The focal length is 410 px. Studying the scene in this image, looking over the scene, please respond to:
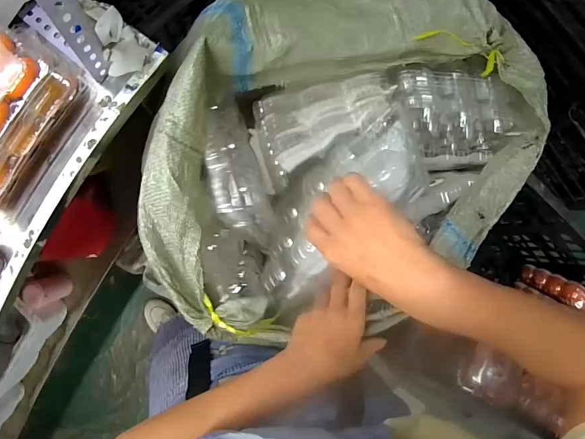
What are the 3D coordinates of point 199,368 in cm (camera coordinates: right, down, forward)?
(-12.5, 19.5, 50.9)

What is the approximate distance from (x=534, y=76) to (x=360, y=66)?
0.766 feet

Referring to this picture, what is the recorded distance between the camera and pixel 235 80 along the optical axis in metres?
0.463

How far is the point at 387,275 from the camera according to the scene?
12.46 inches

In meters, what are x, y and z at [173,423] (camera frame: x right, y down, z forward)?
(-0.109, 0.181, 0.326)

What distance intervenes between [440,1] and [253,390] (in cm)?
49.0

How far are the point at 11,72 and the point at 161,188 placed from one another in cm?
21.0

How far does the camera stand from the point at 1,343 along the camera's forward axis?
0.863 meters

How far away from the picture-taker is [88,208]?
89.6 centimetres

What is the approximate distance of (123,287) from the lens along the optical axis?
133.7cm

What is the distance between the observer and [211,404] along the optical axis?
33.9 cm

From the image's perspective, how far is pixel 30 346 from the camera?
0.849 m

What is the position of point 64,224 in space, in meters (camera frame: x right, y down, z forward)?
(-0.519, 0.008, 0.836)

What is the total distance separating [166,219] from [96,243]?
0.758m

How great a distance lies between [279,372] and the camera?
364 millimetres

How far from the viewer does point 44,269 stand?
3.006ft

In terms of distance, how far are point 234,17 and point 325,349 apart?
346mm
